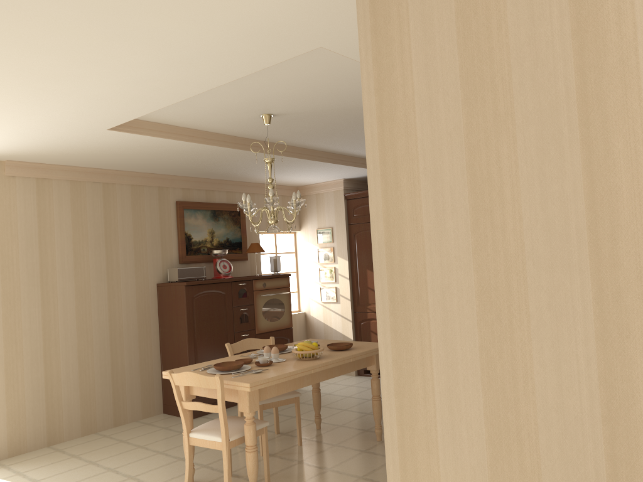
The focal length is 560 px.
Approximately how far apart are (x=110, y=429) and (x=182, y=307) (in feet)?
4.30

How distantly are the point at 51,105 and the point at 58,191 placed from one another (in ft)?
6.51

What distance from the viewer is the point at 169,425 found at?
209 inches

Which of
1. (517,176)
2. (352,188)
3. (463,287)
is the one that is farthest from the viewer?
(352,188)

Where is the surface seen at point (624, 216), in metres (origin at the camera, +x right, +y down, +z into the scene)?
(0.75, -0.06, 1.38)

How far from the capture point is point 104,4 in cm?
211

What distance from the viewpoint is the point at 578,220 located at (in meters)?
1.45

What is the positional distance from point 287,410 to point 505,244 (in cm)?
443

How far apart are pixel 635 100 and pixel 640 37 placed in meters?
0.15

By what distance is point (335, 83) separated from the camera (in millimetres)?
3555

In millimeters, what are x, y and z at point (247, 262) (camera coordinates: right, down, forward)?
(-908, 257, 6798)

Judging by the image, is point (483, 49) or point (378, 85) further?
point (378, 85)

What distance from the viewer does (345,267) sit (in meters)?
7.09

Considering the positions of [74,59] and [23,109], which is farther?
[23,109]

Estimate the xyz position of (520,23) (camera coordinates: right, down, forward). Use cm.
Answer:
(55, -60, 154)

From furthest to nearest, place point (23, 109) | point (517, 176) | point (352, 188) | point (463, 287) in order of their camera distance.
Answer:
1. point (352, 188)
2. point (23, 109)
3. point (463, 287)
4. point (517, 176)

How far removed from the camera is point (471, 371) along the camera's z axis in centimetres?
165

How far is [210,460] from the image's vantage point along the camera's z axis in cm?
428

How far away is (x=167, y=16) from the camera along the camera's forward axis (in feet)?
7.37

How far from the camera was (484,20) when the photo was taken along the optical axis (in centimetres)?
161

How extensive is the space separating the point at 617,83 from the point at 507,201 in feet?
1.30

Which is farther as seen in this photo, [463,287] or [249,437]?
[249,437]

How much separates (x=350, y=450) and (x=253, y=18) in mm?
3267
